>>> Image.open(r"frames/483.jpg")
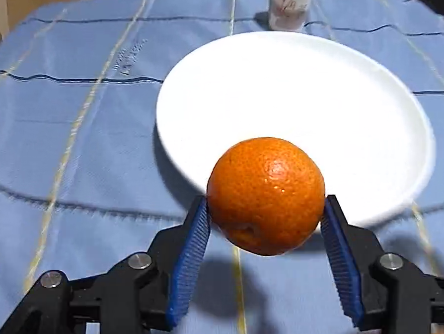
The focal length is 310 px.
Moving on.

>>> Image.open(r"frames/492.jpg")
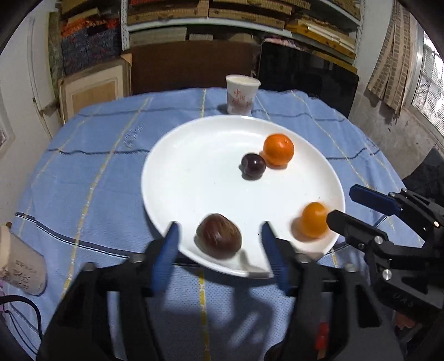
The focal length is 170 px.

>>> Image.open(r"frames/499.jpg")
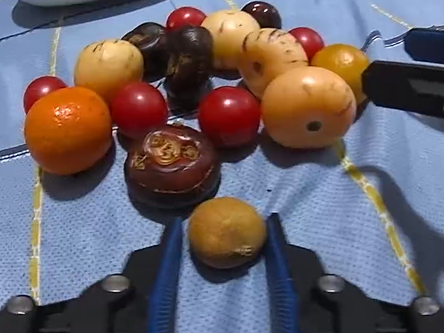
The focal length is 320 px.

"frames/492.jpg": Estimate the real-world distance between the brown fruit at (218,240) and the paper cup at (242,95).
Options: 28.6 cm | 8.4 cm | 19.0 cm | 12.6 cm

28.6 cm

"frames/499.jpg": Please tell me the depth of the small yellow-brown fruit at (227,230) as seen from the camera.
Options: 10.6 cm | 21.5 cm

10.6 cm

